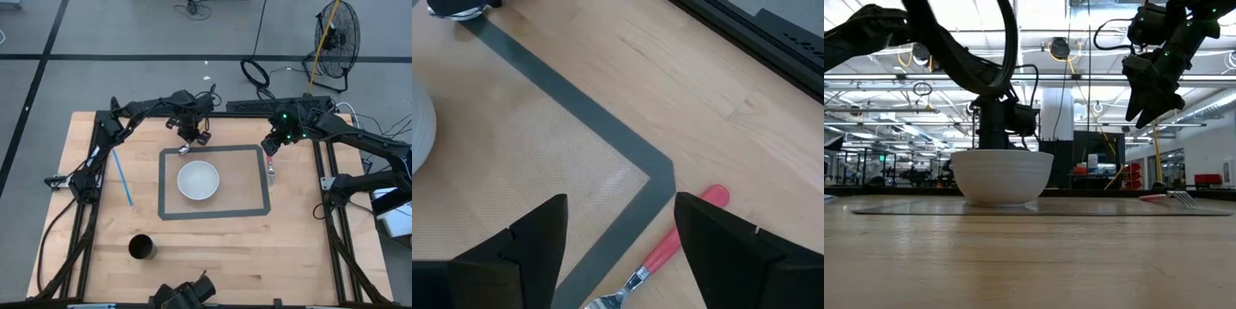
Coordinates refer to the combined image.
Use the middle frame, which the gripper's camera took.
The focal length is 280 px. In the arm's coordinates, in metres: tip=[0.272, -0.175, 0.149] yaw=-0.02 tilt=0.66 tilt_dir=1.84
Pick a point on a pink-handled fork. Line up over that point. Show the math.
Pink-handled fork: pixel (669, 248)
Going straight down, the gripper lands at: (641, 219)
Offset right in the image ≈ 0.023 m
Offset up in the image ≈ -0.024 m
Image right, in the arm's axes = (cos(yaw), sin(yaw)) = (cos(-0.02), sin(-0.02)) = (1.000, -0.020)
Image up, in the arm's axes = (-sin(yaw), cos(yaw)) = (0.020, 1.000)
Move = offset right × image right + offset up × image up = 0.023 × (1.000, -0.020) + (-0.024) × (0.020, 1.000) = (0.023, -0.024) m
New position = tip + move = (0.272, -0.175) + (0.023, -0.024) = (0.295, -0.199) m
Length of the move = √(0.023² + (-0.024)²) = 0.033 m
Lined up already (within 0.02 m)? 0.033 ≥ 0.02, so no
